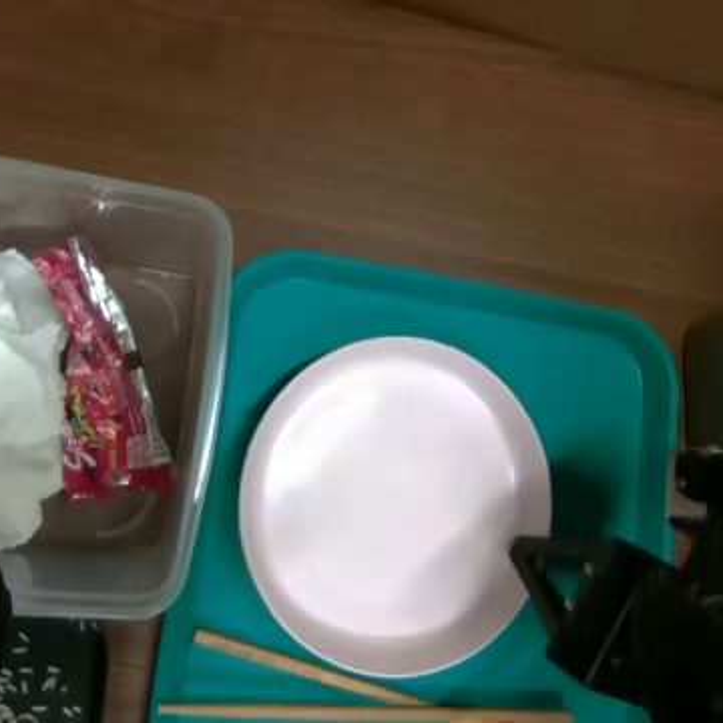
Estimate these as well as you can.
> In this wrist-cam shot, is the plate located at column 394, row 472 on the left or the right side of the fingers?
[A] left
[B] right
B
> In this wrist-cam shot, is the chopstick located at column 221, row 643 on the left or the right side of the fingers?
[A] right
[B] left
B
> In this wrist-cam shot, is the red wrapper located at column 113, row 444 on the left or the right side of the fingers?
[A] left
[B] right
A
> Along the gripper frame's vertical axis, how far is the chopstick located at column 221, row 643 from where the gripper points?
[A] 22.5 centimeters up
[B] 22.5 centimeters down
B
> What forward distance along the tool axis separates the fingertips from the red wrapper?
[A] 22.4 centimeters
[B] 12.8 centimeters
A
